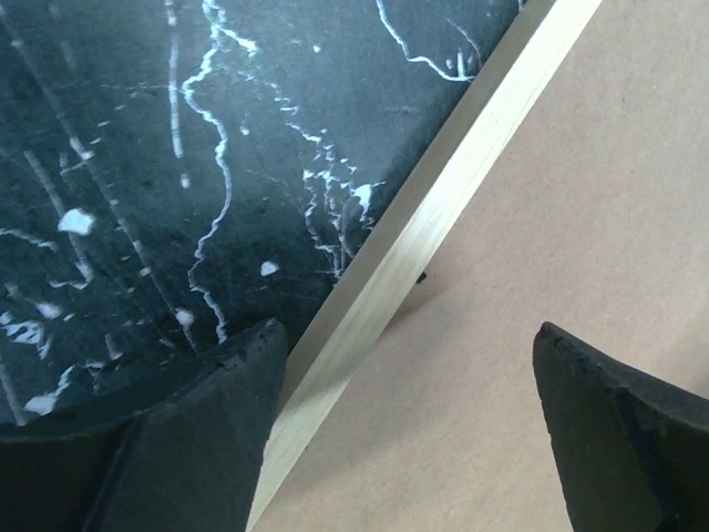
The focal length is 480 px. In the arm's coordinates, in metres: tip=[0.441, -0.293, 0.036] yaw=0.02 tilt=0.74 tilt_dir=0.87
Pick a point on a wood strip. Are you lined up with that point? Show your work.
Wood strip: at (411, 229)
Spot straight below the gripper: (390, 314)
Error right in the picture: about 0.008 m
Error up in the picture: about 0.028 m
Picture right, in the arm's axes = (cos(yaw), sin(yaw)) = (cos(0.02), sin(0.02)) = (1.000, 0.020)
Picture up, in the arm's axes = (-sin(yaw), cos(yaw)) = (-0.020, 1.000)
Move = error right * picture right + error up * picture up = 0.008 * (1.000, 0.020) + 0.028 * (-0.020, 1.000) = (0.007, 0.028) m
Target = tip + move = (0.441, -0.293) + (0.007, 0.028) = (0.448, -0.265) m
Length of the move = sqrt(0.007^2 + 0.028^2) = 0.029 m
Lined up (within 0.02 m)? 0.029 >= 0.02, so no
